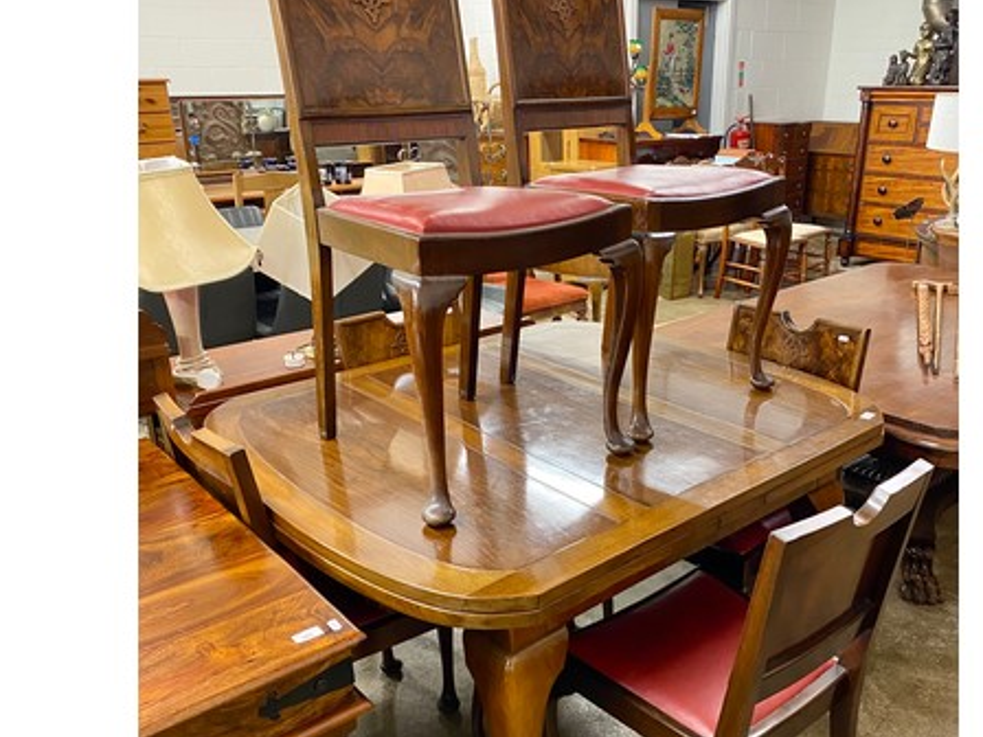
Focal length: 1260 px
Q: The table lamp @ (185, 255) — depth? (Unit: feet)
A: 8.1
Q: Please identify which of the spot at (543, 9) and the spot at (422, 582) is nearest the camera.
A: spot at (422, 582)
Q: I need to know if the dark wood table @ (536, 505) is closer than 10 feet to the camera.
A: Yes.
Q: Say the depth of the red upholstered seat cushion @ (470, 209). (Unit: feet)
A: 6.8
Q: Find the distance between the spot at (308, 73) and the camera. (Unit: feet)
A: 7.3
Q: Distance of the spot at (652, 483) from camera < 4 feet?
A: No.
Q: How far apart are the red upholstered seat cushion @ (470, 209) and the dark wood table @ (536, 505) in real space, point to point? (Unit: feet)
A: 1.7
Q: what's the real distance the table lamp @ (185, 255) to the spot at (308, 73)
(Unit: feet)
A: 1.5
